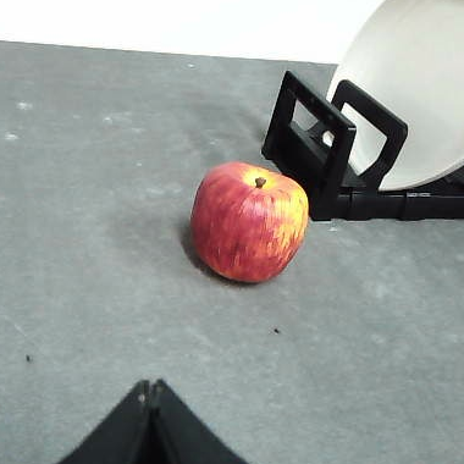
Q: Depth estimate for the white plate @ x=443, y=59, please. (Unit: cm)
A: 47.2 cm
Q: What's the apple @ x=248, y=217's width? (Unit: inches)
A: 2.8 in
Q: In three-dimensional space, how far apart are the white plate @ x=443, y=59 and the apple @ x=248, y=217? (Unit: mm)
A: 281 mm
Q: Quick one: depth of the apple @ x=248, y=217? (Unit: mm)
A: 331 mm
